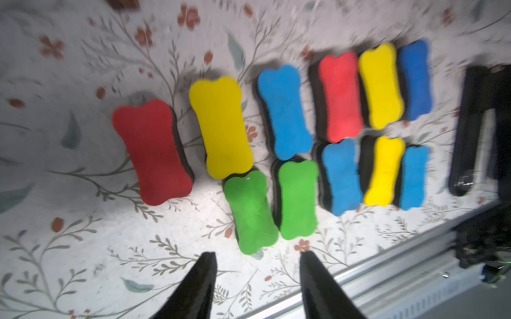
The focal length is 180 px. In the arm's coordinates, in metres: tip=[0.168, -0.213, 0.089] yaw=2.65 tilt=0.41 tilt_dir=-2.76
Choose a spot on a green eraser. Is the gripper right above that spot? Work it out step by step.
Green eraser: pixel (243, 189)
Going straight down, the gripper lands at: (236, 212)
Gap right in the image ≈ 0.006 m
Gap up in the image ≈ 0.018 m
Image right, in the arm's axes = (cos(yaw), sin(yaw)) = (cos(2.65), sin(2.65)) = (-0.882, 0.472)
Image up, in the arm's axes = (-sin(yaw), cos(yaw)) = (-0.472, -0.882)
Move = gap right × image right + gap up × image up = 0.006 × (-0.882, 0.472) + 0.018 × (-0.472, -0.882) = (-0.014, -0.013) m
Target = tip + move = (0.168, -0.213) + (-0.014, -0.013) = (0.154, -0.226) m
Length of the move = √((-0.014)² + (-0.013)²) = 0.019 m
Lined up (within 0.02 m)? 0.019 < 0.02, so yes
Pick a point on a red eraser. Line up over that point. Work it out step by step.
Red eraser: pixel (144, 125)
Going straight down, the gripper lands at: (236, 212)
Gap right in the image ≈ -0.062 m
Gap up in the image ≈ 0.068 m
Image right, in the arm's axes = (cos(yaw), sin(yaw)) = (cos(2.65), sin(2.65)) = (-0.882, 0.472)
Image up, in the arm's axes = (-sin(yaw), cos(yaw)) = (-0.472, -0.882)
Move = gap right × image right + gap up × image up = -0.062 × (-0.882, 0.472) + 0.068 × (-0.472, -0.882) = (0.023, -0.089) m
Target = tip + move = (0.168, -0.213) + (0.023, -0.089) = (0.191, -0.302) m
Length of the move = √(0.023² + (-0.089)²) = 0.092 m
Lined up already (within 0.02 m)? 0.092 ≥ 0.02, so no
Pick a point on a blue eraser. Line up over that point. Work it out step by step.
Blue eraser: pixel (279, 83)
Going straight down, the gripper lands at: (236, 212)
Gap right in the image ≈ 0.036 m
Gap up in the image ≈ 0.099 m
Image right, in the arm's axes = (cos(yaw), sin(yaw)) = (cos(2.65), sin(2.65)) = (-0.882, 0.472)
Image up, in the arm's axes = (-sin(yaw), cos(yaw)) = (-0.472, -0.882)
Move = gap right × image right + gap up × image up = 0.036 × (-0.882, 0.472) + 0.099 × (-0.472, -0.882) = (-0.078, -0.070) m
Target = tip + move = (0.168, -0.213) + (-0.078, -0.070) = (0.090, -0.283) m
Length of the move = √((-0.078)² + (-0.070)²) = 0.105 m
Lined up already (within 0.02 m)? 0.105 ≥ 0.02, so no
